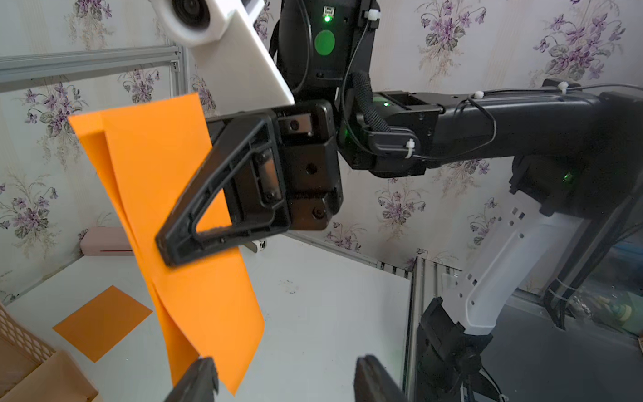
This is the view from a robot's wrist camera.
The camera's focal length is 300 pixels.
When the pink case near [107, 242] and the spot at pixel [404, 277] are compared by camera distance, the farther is the spot at pixel [404, 277].
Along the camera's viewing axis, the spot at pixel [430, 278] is 786 mm out.
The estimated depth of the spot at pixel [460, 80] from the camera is 670 mm.
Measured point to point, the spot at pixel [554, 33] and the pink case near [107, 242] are 987 mm apart.
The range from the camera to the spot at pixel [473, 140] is 274 mm.
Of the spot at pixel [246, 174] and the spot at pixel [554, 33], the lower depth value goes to the spot at pixel [246, 174].
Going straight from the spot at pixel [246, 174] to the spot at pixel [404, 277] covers 713 mm.
